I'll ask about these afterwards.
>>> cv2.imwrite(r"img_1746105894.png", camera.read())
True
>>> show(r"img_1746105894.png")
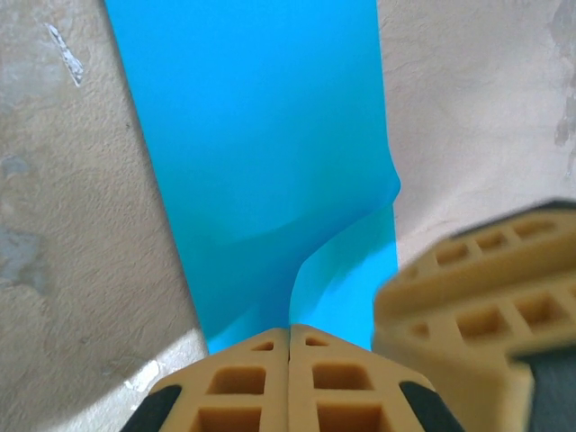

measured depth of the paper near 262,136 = 10.8cm
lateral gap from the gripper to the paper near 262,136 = 0.8cm left
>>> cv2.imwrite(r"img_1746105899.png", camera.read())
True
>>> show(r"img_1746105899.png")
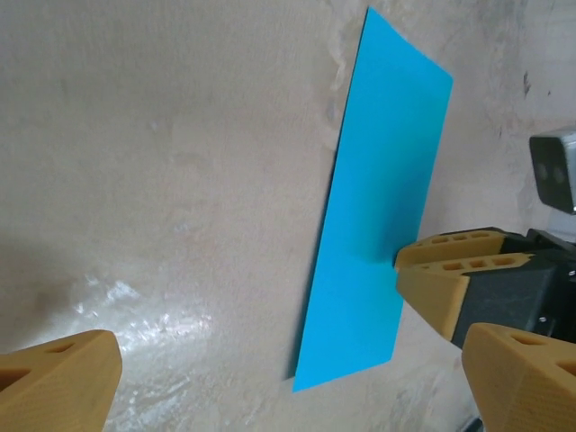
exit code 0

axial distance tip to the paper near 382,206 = 12.3cm
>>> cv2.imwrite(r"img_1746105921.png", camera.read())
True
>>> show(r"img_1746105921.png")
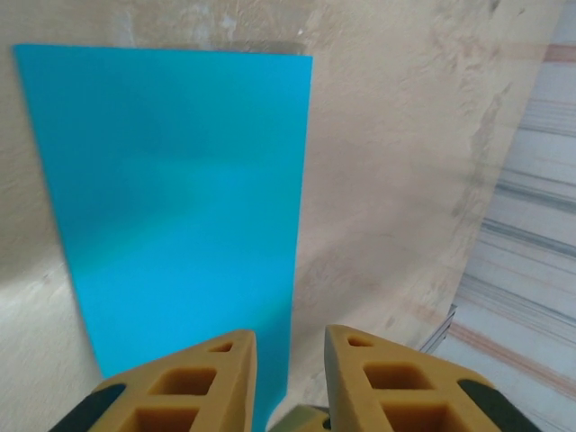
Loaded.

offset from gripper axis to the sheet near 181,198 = 3.6cm left; 2.4cm up
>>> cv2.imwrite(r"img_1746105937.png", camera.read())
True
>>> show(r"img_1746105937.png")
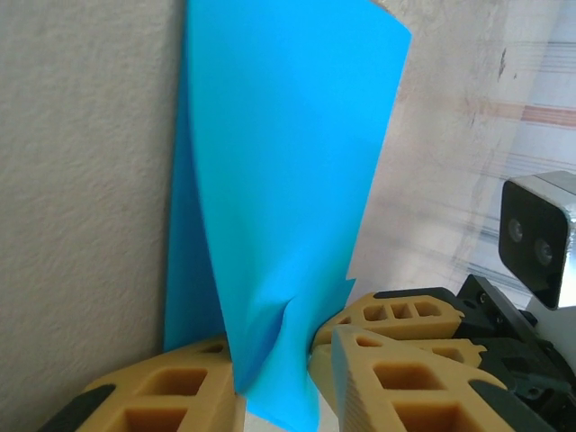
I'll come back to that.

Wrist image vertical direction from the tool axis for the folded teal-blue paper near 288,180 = up
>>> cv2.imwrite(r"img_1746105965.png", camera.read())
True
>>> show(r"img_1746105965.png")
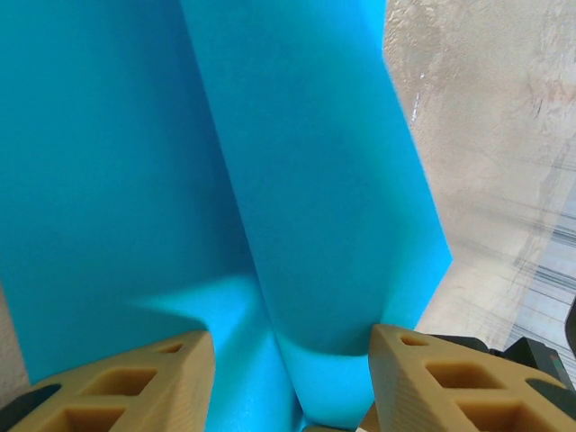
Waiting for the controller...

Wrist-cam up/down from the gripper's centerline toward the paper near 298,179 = up
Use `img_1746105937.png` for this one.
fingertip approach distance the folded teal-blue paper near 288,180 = 2.6cm
